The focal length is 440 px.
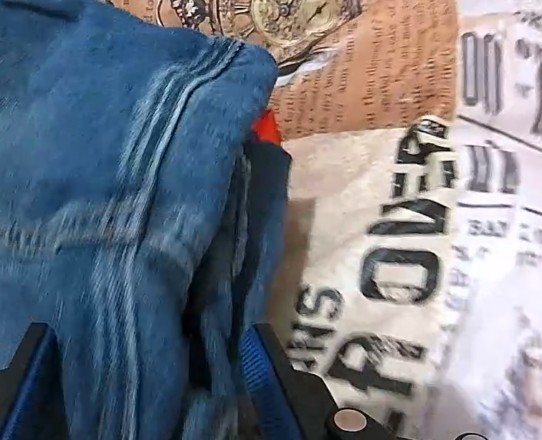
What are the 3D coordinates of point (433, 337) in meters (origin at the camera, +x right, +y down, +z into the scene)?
(0.062, 0.042, 0.153)

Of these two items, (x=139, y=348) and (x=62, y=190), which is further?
(x=62, y=190)

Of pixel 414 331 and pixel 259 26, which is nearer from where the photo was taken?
pixel 414 331

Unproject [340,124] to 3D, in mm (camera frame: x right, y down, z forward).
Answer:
(40, -52, 241)

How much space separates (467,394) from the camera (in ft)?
0.46

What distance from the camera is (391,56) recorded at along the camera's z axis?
240 millimetres

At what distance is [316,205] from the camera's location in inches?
8.29

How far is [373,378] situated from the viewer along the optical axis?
15.1cm

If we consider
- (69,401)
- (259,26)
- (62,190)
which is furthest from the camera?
(259,26)

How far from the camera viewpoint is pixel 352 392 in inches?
5.89

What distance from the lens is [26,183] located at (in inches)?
4.74

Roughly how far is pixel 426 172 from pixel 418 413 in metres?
0.10

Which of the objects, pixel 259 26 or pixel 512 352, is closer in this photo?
pixel 512 352

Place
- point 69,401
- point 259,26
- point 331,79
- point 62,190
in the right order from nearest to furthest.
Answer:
point 69,401 → point 62,190 → point 331,79 → point 259,26

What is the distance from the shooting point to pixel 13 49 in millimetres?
148

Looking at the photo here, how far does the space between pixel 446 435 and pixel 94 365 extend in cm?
11.9

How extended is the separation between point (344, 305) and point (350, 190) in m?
0.06

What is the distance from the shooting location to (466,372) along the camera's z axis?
143 mm

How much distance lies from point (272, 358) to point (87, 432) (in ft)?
0.15

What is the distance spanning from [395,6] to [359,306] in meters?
0.19

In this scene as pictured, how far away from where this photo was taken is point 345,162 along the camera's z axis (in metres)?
0.22

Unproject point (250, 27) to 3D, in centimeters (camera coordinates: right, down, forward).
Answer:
(-0.9, -14.4, 31.3)

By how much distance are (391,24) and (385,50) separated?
0.02m
